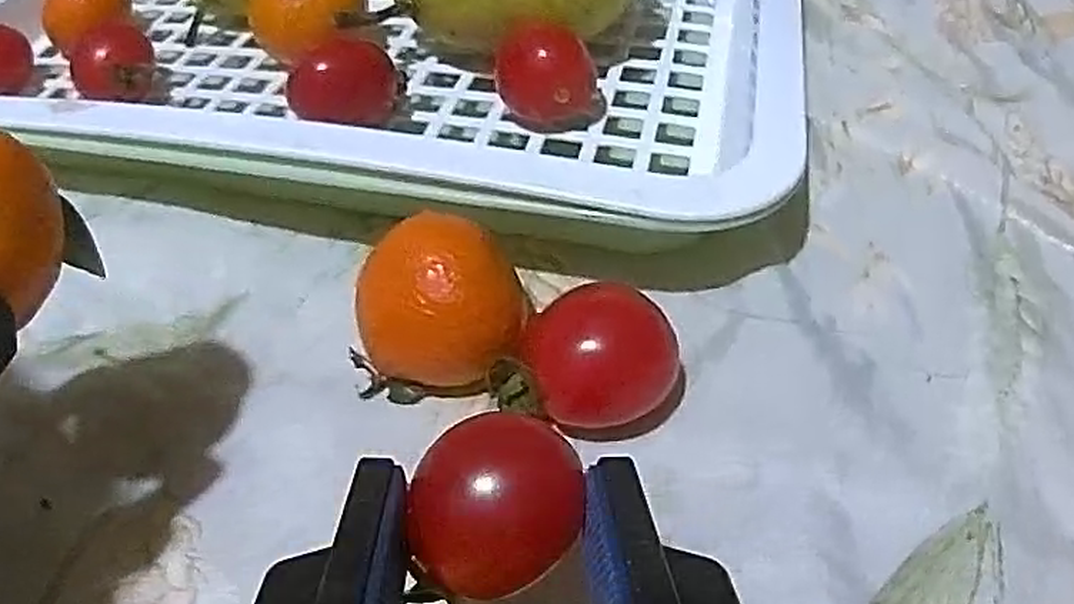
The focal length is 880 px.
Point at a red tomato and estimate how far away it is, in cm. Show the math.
Position in the image: (599, 359)
Edges: (567, 291), (634, 424)
Size in pixels = √((634 - 567)² + (424 - 291)²) = 149 px
True size ≈ 3.1 cm
Depth = focal length · true size / size in pixels = 880 · 3.1 / 149 = 18.3 cm
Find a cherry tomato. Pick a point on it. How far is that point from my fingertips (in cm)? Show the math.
Where the fingertips would meet: pixel (491, 500), depth ≈ 12.9 cm
Cherry tomato: pixel (494, 506), depth ≈ 11.3 cm
Ahead = object depth - fingertip depth = 11.3 - 12.9 = -1.6 cm
Right of the fingertips ≈ 0.0 cm
Down from the fingertips ≈ -0.4 cm
Distance = √(ahead² + right² + down²) = √((-1.6)² + 0.0² + (-0.4)²) = 1.6 cm
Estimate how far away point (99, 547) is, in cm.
16.8
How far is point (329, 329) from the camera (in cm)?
21.6
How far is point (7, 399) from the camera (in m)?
0.198
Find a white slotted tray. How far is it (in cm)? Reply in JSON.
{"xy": [701, 133], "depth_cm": 25.6}
